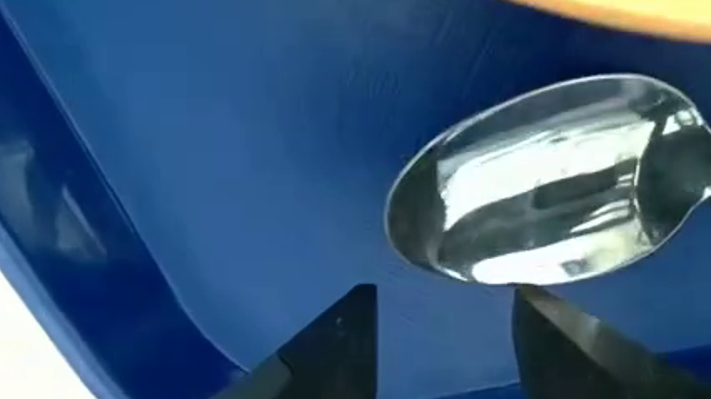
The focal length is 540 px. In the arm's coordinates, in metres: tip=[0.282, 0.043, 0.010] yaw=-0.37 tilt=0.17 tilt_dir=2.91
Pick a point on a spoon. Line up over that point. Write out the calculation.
Spoon: pixel (554, 187)
Spot straight below the gripper: (463, 265)
Gap right in the picture: about 0.020 m
Gap up in the picture: about 0.021 m
Picture right, in the arm's axes = (cos(yaw), sin(yaw)) = (cos(-0.37), sin(-0.37)) = (0.932, -0.362)
Picture up, in the arm's axes = (-sin(yaw), cos(yaw)) = (0.362, 0.932)
Move = gap right * picture right + gap up * picture up = 0.020 * (0.932, -0.362) + 0.021 * (0.362, 0.932) = (0.026, 0.012) m
Goal = tip + move = (0.282, 0.043) + (0.026, 0.012) = (0.308, 0.055) m
Distance to move = sqrt(0.026^2 + 0.012^2) = 0.029 m
Lined up to begin with (within 0.02 m)? 0.029 >= 0.02, so no
